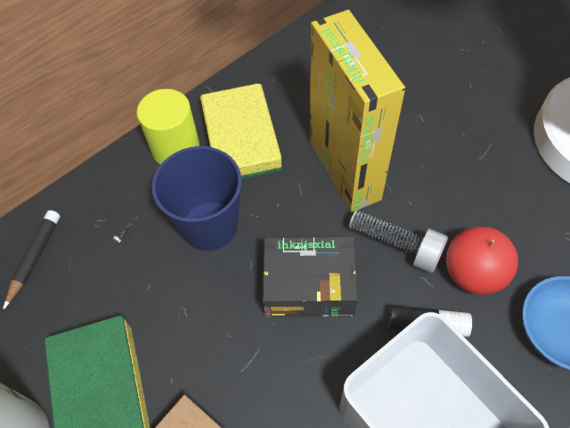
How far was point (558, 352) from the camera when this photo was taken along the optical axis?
520 mm

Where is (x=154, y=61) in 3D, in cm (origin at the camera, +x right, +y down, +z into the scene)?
(-21.3, -24.8, 97.0)

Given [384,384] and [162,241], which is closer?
[384,384]

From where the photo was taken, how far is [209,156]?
55.4cm

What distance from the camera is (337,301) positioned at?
0.515 m

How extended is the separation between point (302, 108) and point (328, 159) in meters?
0.095

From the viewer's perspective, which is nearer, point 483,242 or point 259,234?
point 483,242

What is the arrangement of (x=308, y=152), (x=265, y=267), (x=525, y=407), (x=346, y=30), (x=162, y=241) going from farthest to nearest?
(x=308, y=152)
(x=162, y=241)
(x=265, y=267)
(x=346, y=30)
(x=525, y=407)

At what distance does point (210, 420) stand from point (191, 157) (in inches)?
9.18

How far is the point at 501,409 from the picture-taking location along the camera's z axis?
47.8 centimetres

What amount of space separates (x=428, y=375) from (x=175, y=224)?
0.851 ft

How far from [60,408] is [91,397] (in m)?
0.026

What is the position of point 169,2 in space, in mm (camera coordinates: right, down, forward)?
(-176, -323, 909)

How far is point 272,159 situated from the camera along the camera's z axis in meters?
0.608

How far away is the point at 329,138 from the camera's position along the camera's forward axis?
574mm

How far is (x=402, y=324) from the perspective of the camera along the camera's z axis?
52.4cm

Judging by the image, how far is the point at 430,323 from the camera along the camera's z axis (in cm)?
48.8
